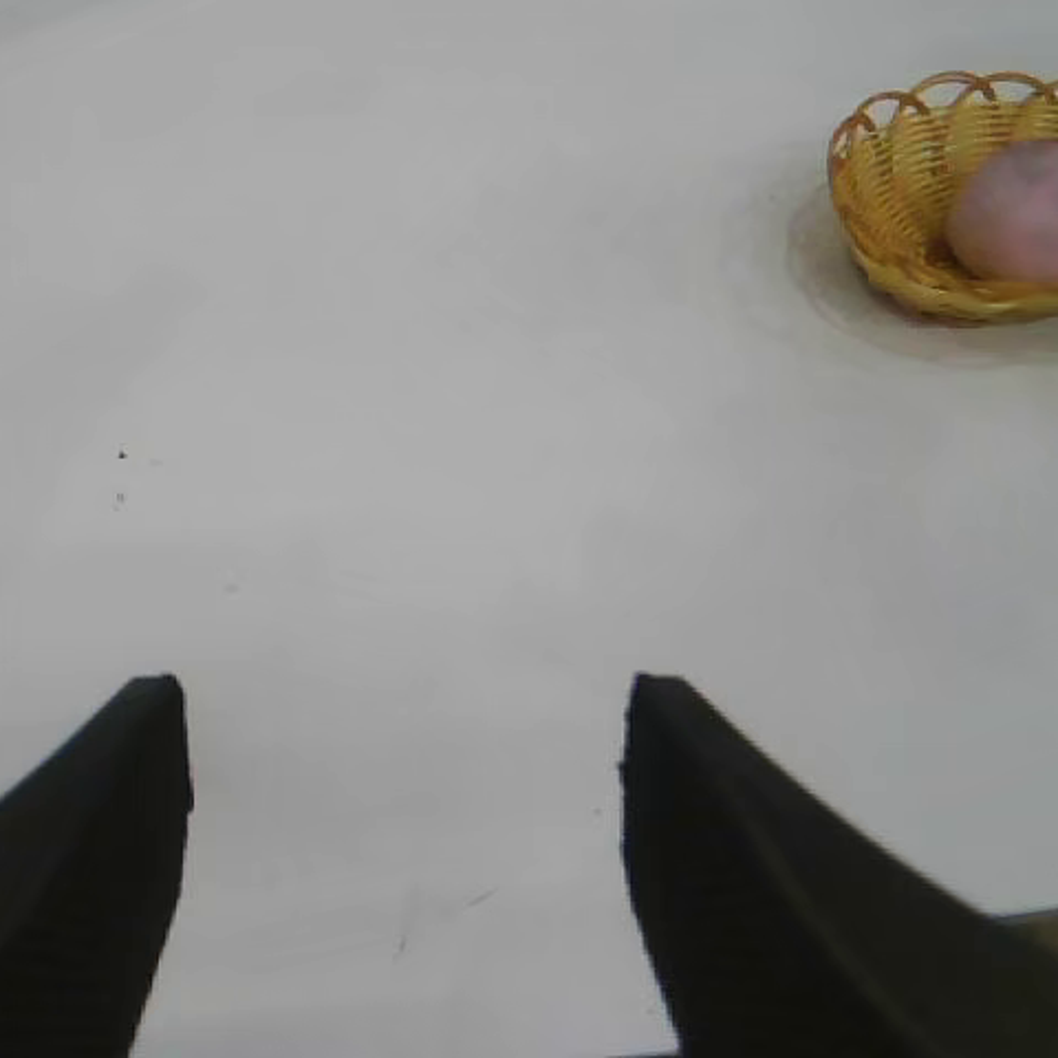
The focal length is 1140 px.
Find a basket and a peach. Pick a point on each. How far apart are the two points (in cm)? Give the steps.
Basket: at (895, 186), depth: about 47.5 cm
Peach: at (1023, 217), depth: about 43.2 cm
Gap in the image plane: about 3.8 cm
Depth gap = 47.5 - 43.2 = 4.3 cm
Distance = sqrt(gap in the image plane^2 + depth gap^2) = sqrt(3.8^2 + 4.3^2) = 5.7 cm
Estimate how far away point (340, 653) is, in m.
0.382
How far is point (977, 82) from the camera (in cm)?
49.6
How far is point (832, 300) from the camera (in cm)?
47.3
